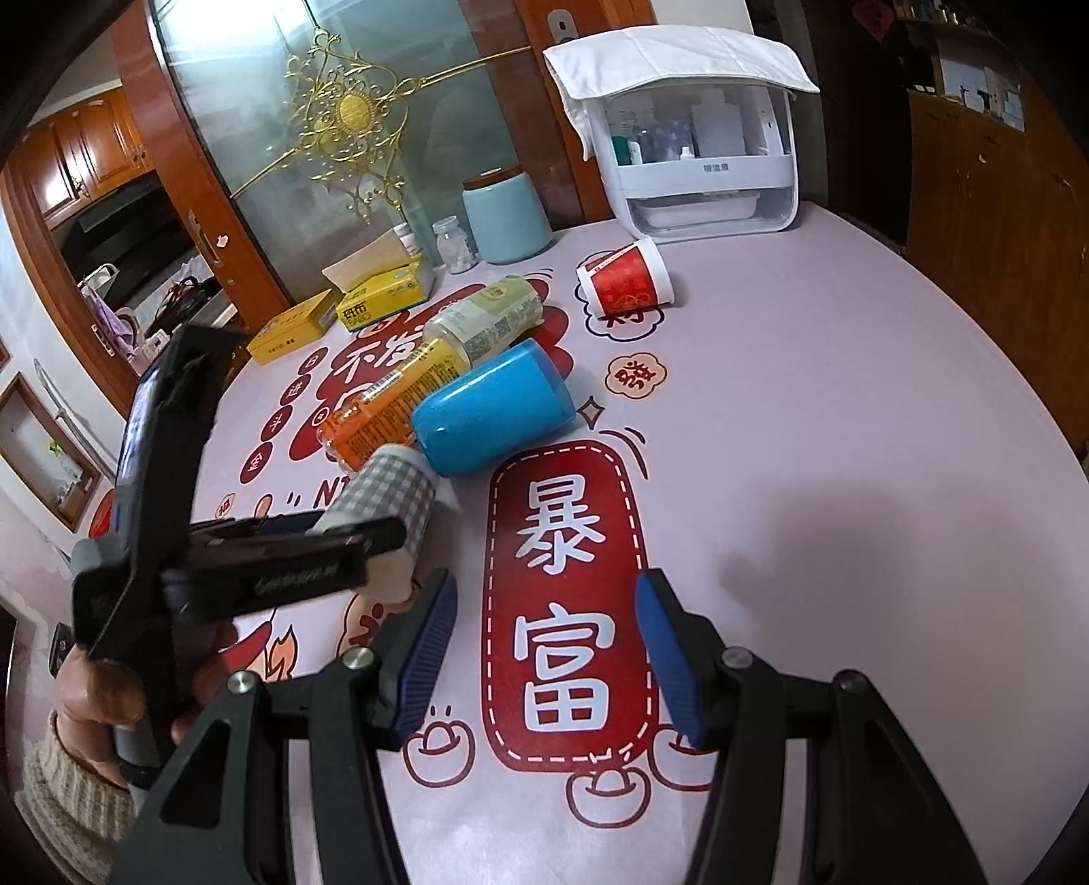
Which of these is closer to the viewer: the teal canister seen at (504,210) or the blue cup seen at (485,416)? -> The blue cup.
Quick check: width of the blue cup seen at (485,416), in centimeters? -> 6.1cm.
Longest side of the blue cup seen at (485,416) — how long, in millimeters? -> 102mm.
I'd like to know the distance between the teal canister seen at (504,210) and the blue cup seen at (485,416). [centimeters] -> 38.3cm.
